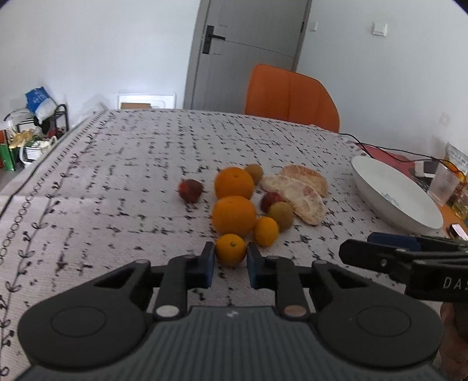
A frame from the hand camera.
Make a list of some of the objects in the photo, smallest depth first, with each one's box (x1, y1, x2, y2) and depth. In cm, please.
1. orange: [215, 234, 247, 267]; 14.1 cm
2. orange: [211, 196, 256, 237]; 17.9 cm
3. orange: [254, 217, 279, 247]; 18.5 cm
4. brown round fruit: [267, 202, 294, 232]; 20.2 cm
5. brown round fruit: [178, 179, 203, 203]; 21.0 cm
6. orange: [214, 167, 254, 200]; 21.2 cm
7. brown round fruit: [260, 192, 284, 213]; 22.3 cm
8. peeled pomelo segment: [261, 175, 328, 225]; 23.7 cm
9. brown round fruit: [244, 164, 263, 186]; 26.4 cm
10. peeled pomelo segment: [281, 164, 328, 197]; 28.5 cm
11. white bowl: [351, 156, 443, 235]; 33.0 cm
12. orange chair: [244, 64, 340, 132]; 75.6 cm
13. gray door: [186, 0, 308, 113]; 134.1 cm

